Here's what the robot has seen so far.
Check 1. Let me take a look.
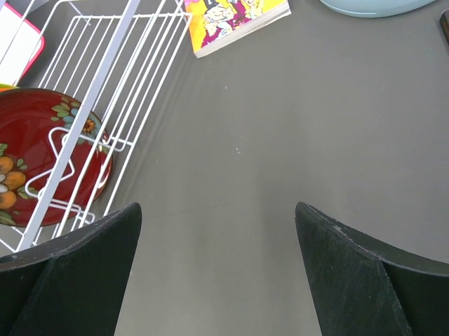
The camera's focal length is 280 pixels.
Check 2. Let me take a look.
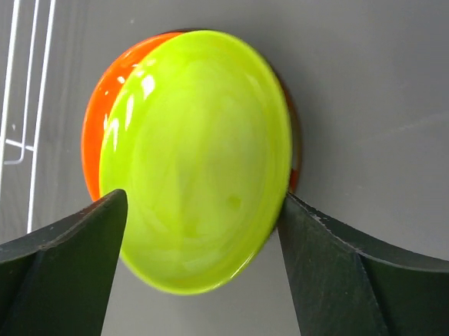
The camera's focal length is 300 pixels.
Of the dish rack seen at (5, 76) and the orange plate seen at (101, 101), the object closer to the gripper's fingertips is the orange plate.
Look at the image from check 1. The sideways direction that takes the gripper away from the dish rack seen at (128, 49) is right.
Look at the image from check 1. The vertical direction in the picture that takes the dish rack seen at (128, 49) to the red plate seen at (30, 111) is down.
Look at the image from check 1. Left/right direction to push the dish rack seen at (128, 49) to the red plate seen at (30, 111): left.
